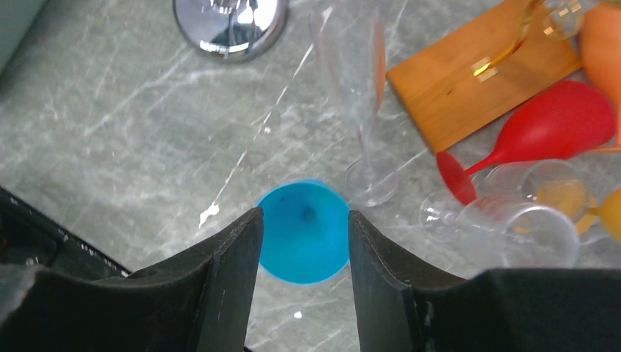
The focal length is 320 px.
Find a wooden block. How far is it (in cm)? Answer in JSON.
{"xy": [453, 100], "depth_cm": 39.2}
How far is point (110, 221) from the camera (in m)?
0.420
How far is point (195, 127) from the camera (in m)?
0.419
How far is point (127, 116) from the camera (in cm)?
42.1
